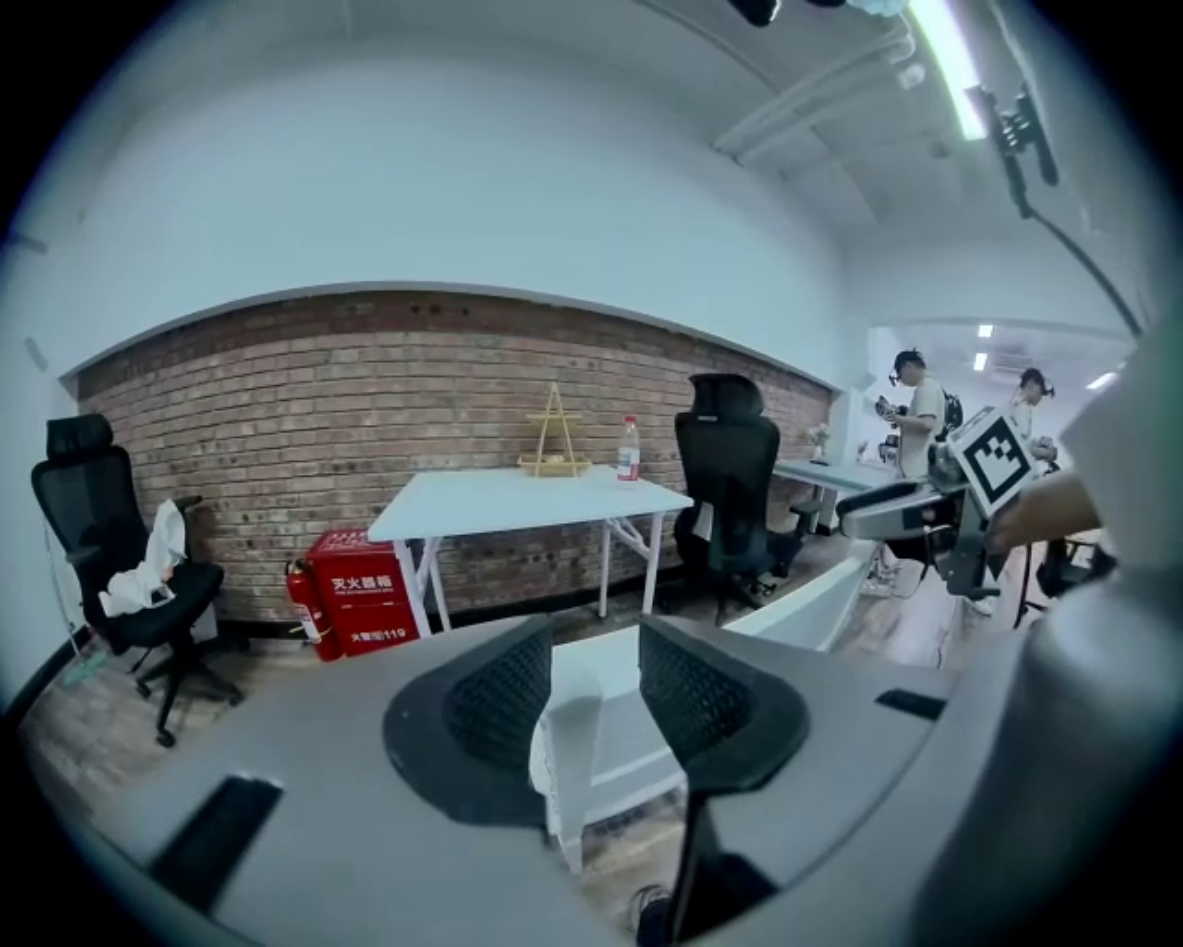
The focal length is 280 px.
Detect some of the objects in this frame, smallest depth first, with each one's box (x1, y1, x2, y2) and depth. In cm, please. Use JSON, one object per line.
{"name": "red fire extinguisher box", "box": [307, 529, 418, 657], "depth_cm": 78.1}
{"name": "clear plastic bottle", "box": [617, 416, 640, 481], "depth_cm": 81.1}
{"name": "wooden triangular rack", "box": [519, 383, 590, 477], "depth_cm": 96.6}
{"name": "black office chair", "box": [675, 374, 804, 623], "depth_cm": 98.6}
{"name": "white cloth", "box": [691, 501, 713, 542], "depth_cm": 114.2}

